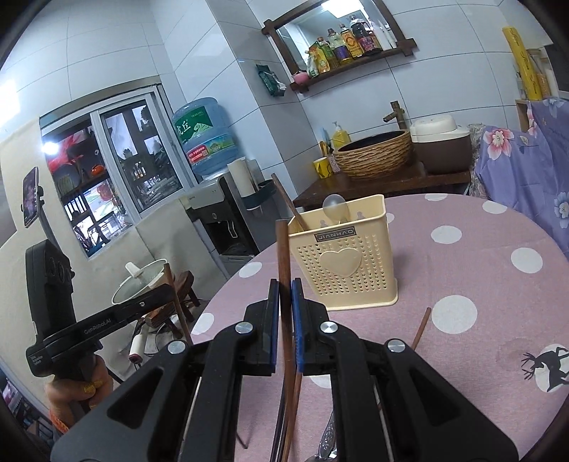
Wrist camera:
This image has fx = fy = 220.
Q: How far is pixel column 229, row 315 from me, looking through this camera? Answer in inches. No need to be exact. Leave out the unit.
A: 17
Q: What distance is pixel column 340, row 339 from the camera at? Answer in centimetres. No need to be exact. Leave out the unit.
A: 7
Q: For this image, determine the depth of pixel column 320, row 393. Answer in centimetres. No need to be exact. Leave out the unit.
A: 21
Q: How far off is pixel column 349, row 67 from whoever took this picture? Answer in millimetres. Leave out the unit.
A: 877
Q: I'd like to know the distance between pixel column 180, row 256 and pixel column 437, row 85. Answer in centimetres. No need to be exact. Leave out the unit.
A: 163
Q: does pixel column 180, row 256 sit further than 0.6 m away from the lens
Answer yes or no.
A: yes
